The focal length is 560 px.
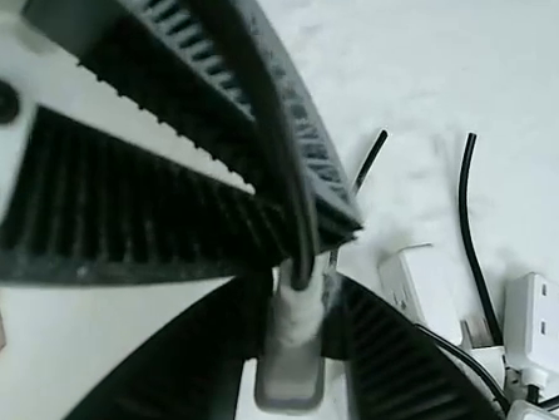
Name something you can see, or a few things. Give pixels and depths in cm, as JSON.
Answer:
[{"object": "small white-and-grey two-prong plug", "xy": [288, 360], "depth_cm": 11.3}]

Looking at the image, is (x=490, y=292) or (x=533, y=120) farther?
(x=533, y=120)

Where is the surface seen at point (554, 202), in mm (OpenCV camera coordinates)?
(167, -5, 334)

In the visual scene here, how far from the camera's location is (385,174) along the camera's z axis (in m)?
0.31

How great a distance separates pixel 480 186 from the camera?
0.33 meters

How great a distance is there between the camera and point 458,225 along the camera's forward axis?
31.1 centimetres

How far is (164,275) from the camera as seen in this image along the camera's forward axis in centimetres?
8.7

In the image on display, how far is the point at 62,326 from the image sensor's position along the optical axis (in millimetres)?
243

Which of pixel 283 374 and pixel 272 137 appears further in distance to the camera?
pixel 283 374

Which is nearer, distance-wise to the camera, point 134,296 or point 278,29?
point 134,296

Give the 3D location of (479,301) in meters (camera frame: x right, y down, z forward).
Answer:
(0.106, 0.049, 0.293)

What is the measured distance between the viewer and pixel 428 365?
9.7cm

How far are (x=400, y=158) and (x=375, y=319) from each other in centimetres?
22.1

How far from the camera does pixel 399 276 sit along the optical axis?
0.27 m

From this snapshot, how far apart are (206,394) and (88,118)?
223 mm

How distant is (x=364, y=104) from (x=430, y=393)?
10.21 inches

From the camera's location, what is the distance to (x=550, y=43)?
395 mm

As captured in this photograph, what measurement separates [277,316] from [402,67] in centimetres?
27.4
